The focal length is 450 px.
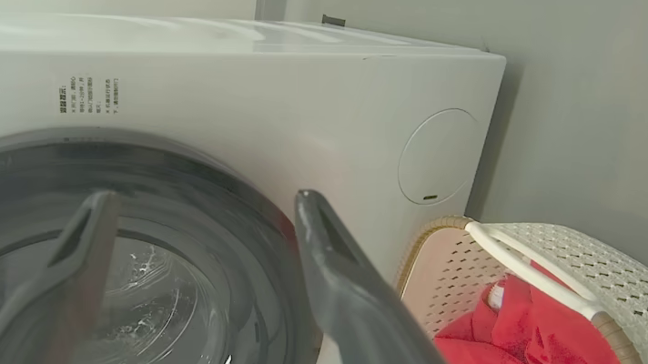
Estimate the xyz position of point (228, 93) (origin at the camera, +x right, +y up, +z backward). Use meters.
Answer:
(-0.085, 0.080, -0.400)

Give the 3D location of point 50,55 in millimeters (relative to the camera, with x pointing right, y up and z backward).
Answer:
(-211, 100, -317)

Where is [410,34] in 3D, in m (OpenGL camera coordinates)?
(0.122, 0.216, -0.705)

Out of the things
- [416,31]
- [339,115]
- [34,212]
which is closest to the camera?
[34,212]

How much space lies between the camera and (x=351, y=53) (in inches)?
17.96

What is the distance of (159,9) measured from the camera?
92.4 cm

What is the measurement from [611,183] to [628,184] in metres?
0.01

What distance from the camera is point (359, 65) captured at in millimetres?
459

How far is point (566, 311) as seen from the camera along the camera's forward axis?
1.355 ft

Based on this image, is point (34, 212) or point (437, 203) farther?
point (437, 203)

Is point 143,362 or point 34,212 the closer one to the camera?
point 34,212

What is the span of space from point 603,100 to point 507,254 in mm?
189

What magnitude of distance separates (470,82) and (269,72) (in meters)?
0.23

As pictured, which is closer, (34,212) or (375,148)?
(34,212)

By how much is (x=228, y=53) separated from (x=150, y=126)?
9.5 cm

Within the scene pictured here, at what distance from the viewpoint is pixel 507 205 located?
0.57 m

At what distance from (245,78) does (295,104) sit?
0.189 feet

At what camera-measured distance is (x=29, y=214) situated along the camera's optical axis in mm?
338

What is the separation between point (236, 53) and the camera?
396 millimetres

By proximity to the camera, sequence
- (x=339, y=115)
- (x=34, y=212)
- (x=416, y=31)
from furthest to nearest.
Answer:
1. (x=416, y=31)
2. (x=339, y=115)
3. (x=34, y=212)

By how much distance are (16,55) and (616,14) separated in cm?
51.5

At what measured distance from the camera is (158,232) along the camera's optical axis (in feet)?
1.32

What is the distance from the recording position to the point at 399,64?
481 millimetres
